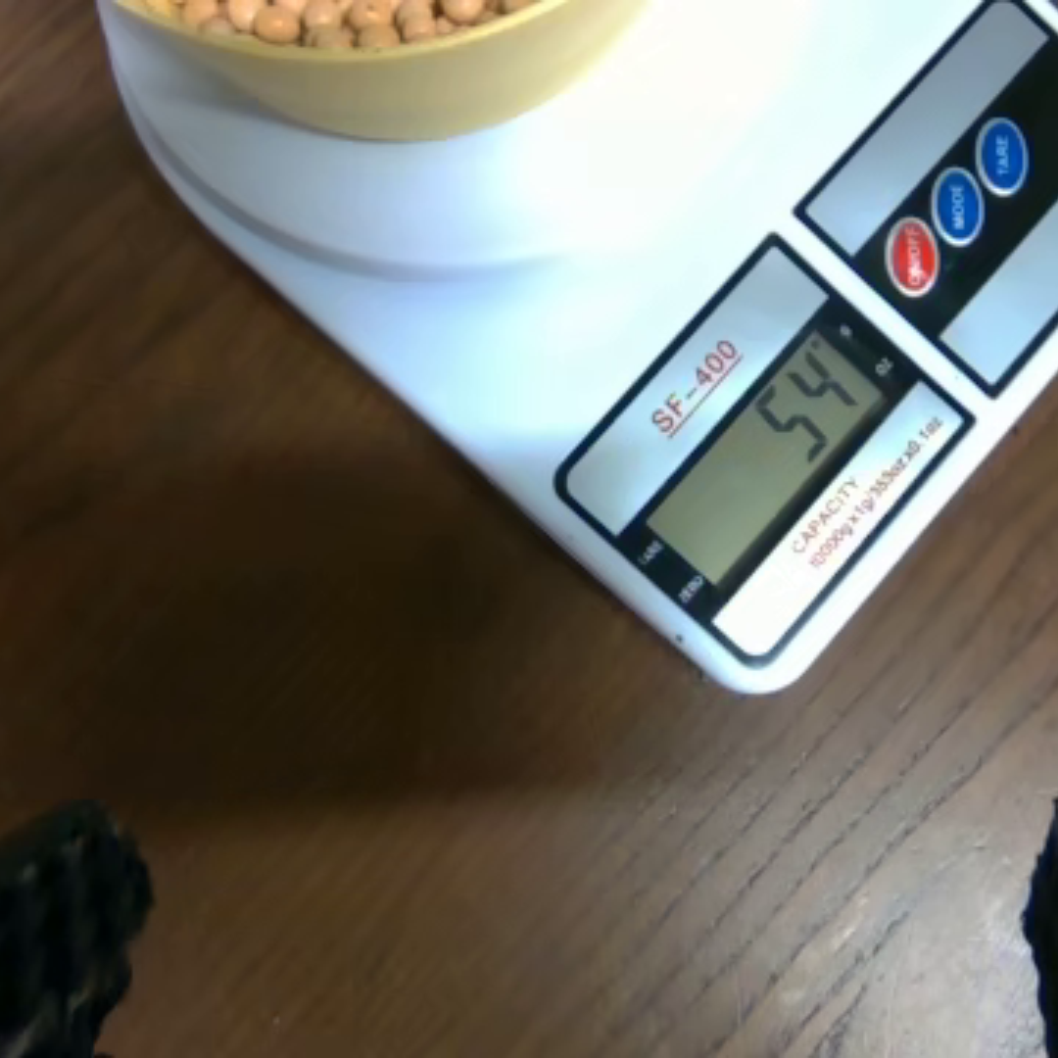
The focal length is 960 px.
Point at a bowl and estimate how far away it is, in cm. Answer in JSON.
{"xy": [448, 86], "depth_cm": 14.8}
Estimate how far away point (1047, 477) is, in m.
0.202
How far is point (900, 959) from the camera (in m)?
0.188
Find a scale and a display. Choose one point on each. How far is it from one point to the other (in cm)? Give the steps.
Scale: at (721, 292), depth: about 18.7 cm
Display: at (806, 412), depth: about 18.7 cm
Difference across the image: about 2.9 cm
Depth difference = 18.7 - 18.7 = 0.0 cm
Total distance = sqrt(difference across the image^2 + depth difference^2) = sqrt(2.9^2 + 0.0^2) = 2.9 cm
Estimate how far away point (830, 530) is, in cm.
18.5
